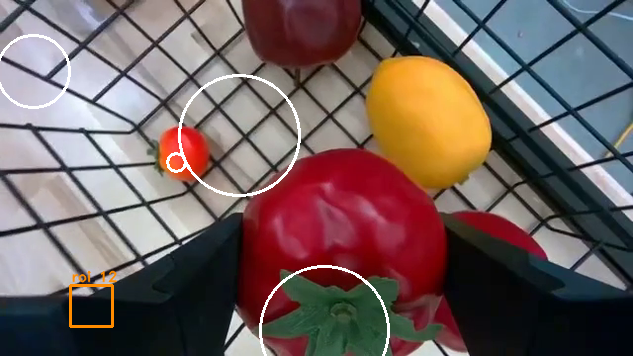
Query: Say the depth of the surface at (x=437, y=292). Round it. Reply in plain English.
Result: Its depth is about 0.09 m.
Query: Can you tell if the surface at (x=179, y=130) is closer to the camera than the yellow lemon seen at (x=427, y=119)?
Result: no
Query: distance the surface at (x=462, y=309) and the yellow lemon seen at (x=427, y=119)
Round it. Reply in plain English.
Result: They're about 0.09 m apart.
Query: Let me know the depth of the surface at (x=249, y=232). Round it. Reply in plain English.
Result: The camera is 0.09 m from the surface at (x=249, y=232).
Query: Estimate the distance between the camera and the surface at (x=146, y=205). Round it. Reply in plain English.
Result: About 0.19 m from the camera.
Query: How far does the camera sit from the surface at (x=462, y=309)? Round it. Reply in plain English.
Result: Depth: 0.09 m.
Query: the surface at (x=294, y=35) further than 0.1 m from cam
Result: yes
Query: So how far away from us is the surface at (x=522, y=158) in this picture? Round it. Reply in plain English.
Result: Roughly 0.19 m.
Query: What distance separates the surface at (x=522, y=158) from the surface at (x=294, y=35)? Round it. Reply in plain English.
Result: Estimated: 0.15 m.
